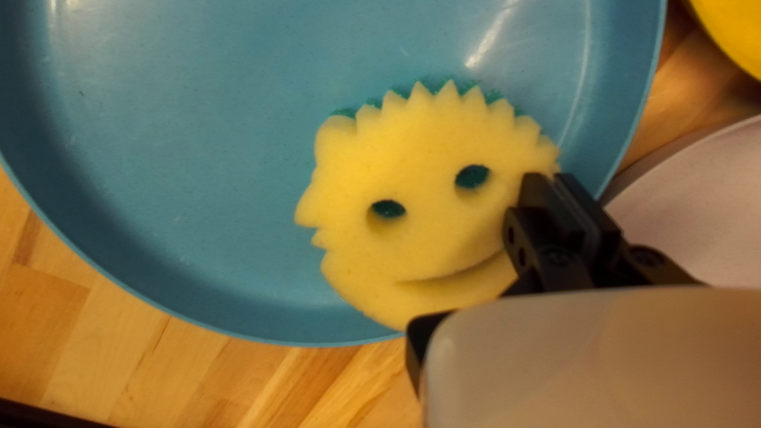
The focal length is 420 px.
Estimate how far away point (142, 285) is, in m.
0.184
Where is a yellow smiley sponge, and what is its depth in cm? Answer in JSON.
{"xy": [424, 162], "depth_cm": 15.0}
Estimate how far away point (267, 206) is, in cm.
19.6
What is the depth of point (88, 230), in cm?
17.5
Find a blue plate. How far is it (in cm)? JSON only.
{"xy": [170, 95], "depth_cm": 16.9}
